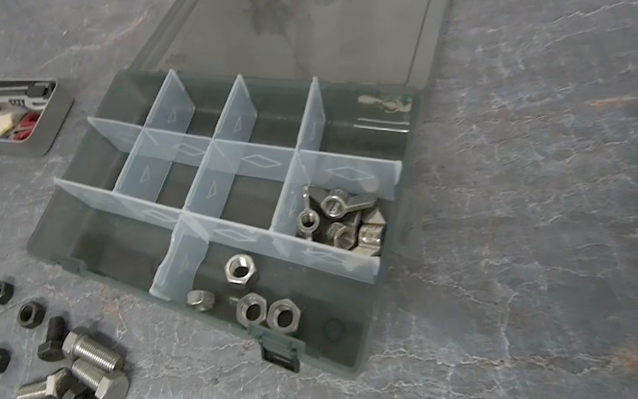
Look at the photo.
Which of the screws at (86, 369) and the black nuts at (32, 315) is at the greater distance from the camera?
The black nuts
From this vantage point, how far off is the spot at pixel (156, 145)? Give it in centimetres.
Approx. 34.8 centimetres
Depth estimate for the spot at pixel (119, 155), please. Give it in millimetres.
Approx. 395 millimetres
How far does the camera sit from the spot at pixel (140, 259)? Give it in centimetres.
Approx. 33.9 centimetres
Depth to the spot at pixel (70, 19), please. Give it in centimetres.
Approx. 53.0 centimetres
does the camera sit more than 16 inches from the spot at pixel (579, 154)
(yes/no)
No
